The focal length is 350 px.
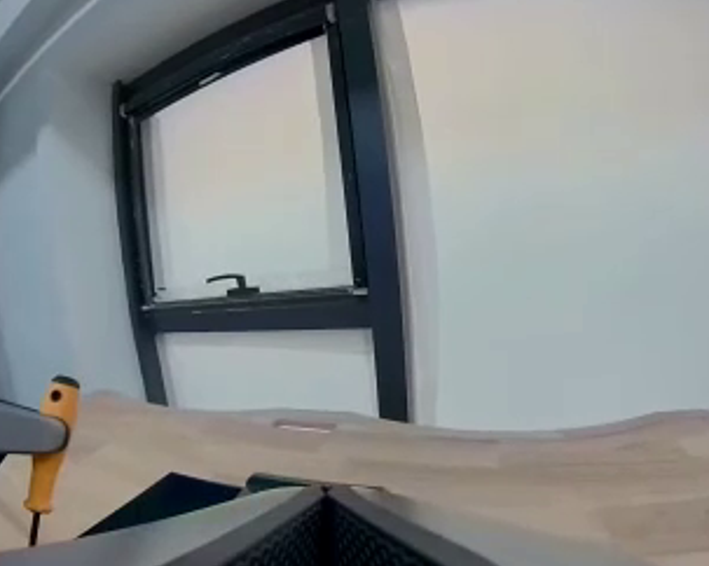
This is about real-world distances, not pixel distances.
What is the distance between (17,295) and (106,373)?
517mm

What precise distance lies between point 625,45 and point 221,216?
1139 millimetres

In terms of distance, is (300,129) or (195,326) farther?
(195,326)

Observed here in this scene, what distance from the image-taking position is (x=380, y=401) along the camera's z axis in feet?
2.662

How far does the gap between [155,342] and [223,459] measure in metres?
0.826

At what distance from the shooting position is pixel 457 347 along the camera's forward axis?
0.832 meters

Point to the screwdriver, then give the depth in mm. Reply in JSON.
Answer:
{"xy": [54, 417], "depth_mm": 178}

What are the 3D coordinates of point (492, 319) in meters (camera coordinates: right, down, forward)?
(0.323, 0.082, 0.798)

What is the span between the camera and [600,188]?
2.272ft

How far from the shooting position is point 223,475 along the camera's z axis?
0.411 meters

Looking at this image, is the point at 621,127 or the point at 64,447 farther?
the point at 621,127

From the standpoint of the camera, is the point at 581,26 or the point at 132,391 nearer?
the point at 581,26

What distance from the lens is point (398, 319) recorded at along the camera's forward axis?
2.562 feet

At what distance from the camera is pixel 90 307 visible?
0.927 m

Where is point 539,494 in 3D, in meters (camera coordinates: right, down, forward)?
(0.202, 0.224, 0.321)

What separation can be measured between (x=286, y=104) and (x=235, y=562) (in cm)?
101.2

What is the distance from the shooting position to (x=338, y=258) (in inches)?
35.55

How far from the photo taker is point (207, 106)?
38.63 inches
